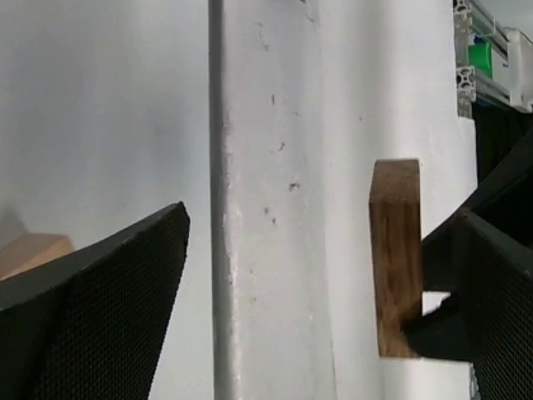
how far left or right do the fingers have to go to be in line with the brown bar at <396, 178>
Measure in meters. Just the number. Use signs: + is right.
+0.024
